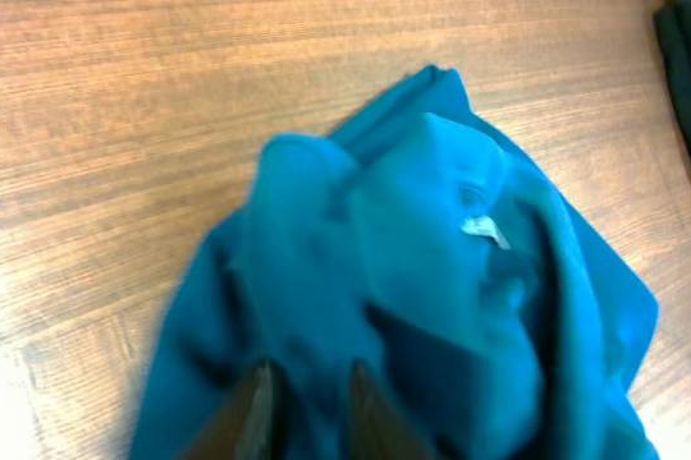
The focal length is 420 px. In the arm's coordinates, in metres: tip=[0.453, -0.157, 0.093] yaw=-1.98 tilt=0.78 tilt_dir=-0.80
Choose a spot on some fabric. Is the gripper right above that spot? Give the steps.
Fabric: at (341, 276)
Going straight down, the gripper lands at: (233, 357)
Offset right in the picture ~ 0.043 m
Offset up in the picture ~ 0.036 m
Picture right, in the arm's axes = (cos(yaw), sin(yaw)) = (cos(-1.98), sin(-1.98)) = (-0.398, -0.917)
Picture up, in the arm's axes = (-sin(yaw), cos(yaw)) = (0.917, -0.398)
Move = offset right * picture right + offset up * picture up = 0.043 * (-0.398, -0.917) + 0.036 * (0.917, -0.398) = (0.016, -0.054) m
New position = tip + move = (0.453, -0.157) + (0.016, -0.054) = (0.469, -0.211) m
Length of the move = sqrt(0.016**2 + (-0.054)**2) = 0.056 m
Lined up (within 0.02 m)? 0.056 >= 0.02, so no
